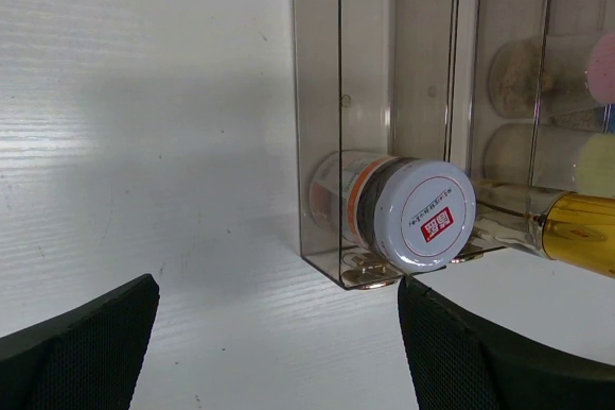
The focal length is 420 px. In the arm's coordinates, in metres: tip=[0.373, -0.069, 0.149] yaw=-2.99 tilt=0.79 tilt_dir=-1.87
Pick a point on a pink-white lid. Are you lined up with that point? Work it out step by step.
Pink-white lid: at (424, 215)
Where the gripper would land, going straight down: (199, 223)
Offset right in the picture ≈ 0.100 m
Offset up in the picture ≈ 0.014 m
Picture right, in the arm's axes = (cos(yaw), sin(yaw)) = (cos(-2.99), sin(-2.99)) = (-0.989, -0.151)
Picture up, in the arm's axes = (-sin(yaw), cos(yaw)) = (0.151, -0.989)
Move = offset right · picture right + offset up · picture up = 0.100 · (-0.989, -0.151) + 0.014 · (0.151, -0.989) = (-0.097, -0.029) m
New position = tip + move = (0.373, -0.069) + (-0.097, -0.029) = (0.276, -0.098) m
Distance to move = √((-0.097)² + (-0.029)²) = 0.101 m
Lined up (within 0.02 m)? 0.101 ≥ 0.02, so no
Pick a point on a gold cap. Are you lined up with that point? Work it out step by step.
Gold cap: at (589, 236)
Where the gripper would land, going straight down: (199, 223)
Offset right in the picture ≈ 0.176 m
Offset up in the picture ≈ 0.005 m (measured in the arm's xy plane; from this camera angle, the point appears below the landing spot)
Picture right, in the arm's axes = (cos(yaw), sin(yaw)) = (cos(-2.99), sin(-2.99)) = (-0.989, -0.151)
Picture up, in the arm's axes = (-sin(yaw), cos(yaw)) = (0.151, -0.989)
Move = offset right · picture right + offset up · picture up = 0.176 · (-0.989, -0.151) + 0.005 · (0.151, -0.989) = (-0.173, -0.032) m
New position = tip + move = (0.373, -0.069) + (-0.173, -0.032) = (0.200, -0.101) m
Distance to move = √((-0.173)² + (-0.032)²) = 0.176 m
Lined up (within 0.02 m)? 0.176 ≥ 0.02, so no
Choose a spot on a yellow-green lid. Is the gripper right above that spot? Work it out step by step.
Yellow-green lid: at (603, 167)
Where the gripper would land, going straight down: (199, 223)
Offset right in the picture ≈ 0.251 m
Offset up in the picture ≈ 0.039 m
Picture right, in the arm's axes = (cos(yaw), sin(yaw)) = (cos(-2.99), sin(-2.99)) = (-0.989, -0.151)
Picture up, in the arm's axes = (-sin(yaw), cos(yaw)) = (0.151, -0.989)
Move = offset right · picture right + offset up · picture up = 0.251 · (-0.989, -0.151) + 0.039 · (0.151, -0.989) = (-0.242, -0.076) m
New position = tip + move = (0.373, -0.069) + (-0.242, -0.076) = (0.131, -0.145) m
Distance to move = √((-0.242)² + (-0.076)²) = 0.254 m
Lined up (within 0.02 m)? 0.254 ≥ 0.02, so no
